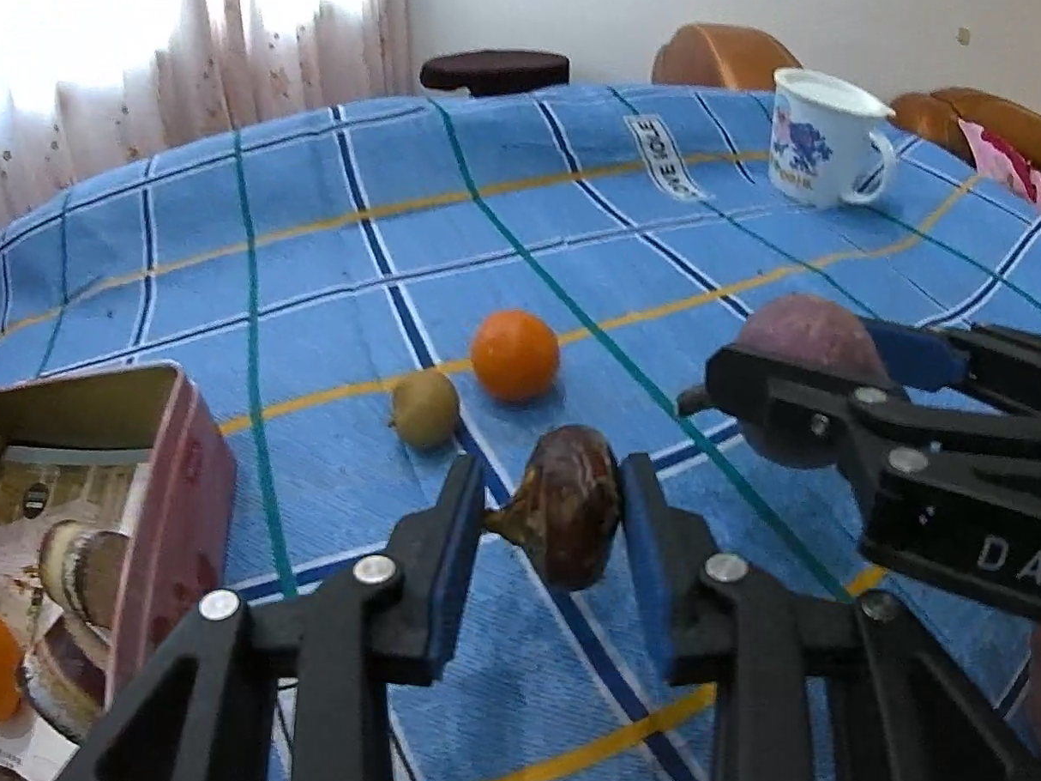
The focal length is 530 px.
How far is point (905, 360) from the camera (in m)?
0.14
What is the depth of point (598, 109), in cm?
38.9
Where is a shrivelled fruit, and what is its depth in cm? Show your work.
Pixel: (563, 515)
Endpoints: (524, 472), (612, 536)
Apparent span = √((612 - 524)² + (536 - 472)²) = 109 px
True span ≈ 2.4 cm
Depth = focal length × true span / apparent span = 530 × 2.4 / 109 = 11.7 cm
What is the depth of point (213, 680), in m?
0.05
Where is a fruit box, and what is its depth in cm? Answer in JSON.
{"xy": [153, 410], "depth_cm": 15.8}
